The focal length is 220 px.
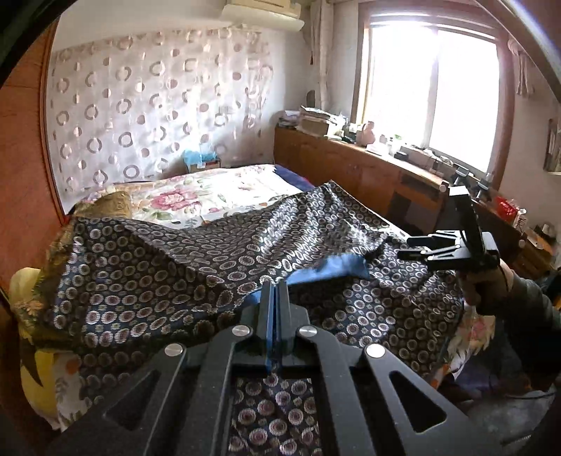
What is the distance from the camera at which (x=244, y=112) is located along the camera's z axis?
1.900 meters

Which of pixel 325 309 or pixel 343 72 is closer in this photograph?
pixel 325 309

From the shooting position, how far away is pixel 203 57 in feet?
4.479

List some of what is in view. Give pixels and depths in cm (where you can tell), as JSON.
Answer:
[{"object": "bed", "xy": [224, 189], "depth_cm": 110.8}, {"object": "patterned garment", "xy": [196, 267]}]

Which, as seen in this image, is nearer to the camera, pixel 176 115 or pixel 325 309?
pixel 325 309

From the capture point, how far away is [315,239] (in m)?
0.343

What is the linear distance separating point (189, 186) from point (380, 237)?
3.391ft

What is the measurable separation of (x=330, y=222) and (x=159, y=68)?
1941mm

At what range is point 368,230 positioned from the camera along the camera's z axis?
38.8 cm

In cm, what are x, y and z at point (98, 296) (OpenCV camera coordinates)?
(-20.0, 6.9, 17.7)

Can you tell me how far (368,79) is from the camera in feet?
5.072

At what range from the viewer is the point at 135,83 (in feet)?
3.856

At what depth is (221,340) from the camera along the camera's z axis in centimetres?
7.1

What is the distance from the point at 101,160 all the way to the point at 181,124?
2.644ft

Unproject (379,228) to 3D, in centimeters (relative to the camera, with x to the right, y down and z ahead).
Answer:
(21.0, -1.3, 39.9)

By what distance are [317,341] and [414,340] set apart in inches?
9.05

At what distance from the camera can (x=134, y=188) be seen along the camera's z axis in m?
1.041

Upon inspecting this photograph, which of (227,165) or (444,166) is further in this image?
(227,165)
